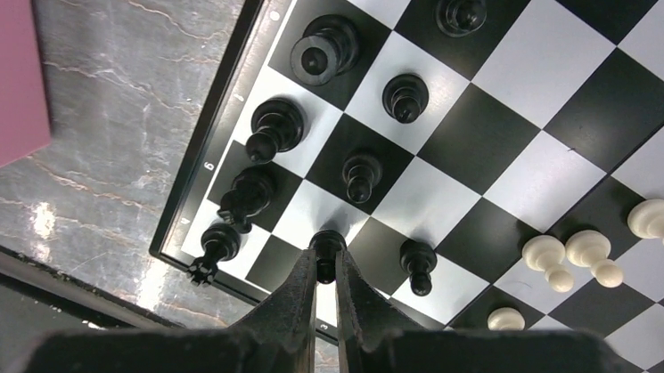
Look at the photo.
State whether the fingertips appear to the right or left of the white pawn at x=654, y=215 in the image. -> left
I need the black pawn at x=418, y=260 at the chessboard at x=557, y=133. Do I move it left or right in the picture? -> right
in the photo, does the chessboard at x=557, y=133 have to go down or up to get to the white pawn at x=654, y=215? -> down
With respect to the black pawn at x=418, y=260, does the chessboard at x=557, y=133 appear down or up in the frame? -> up
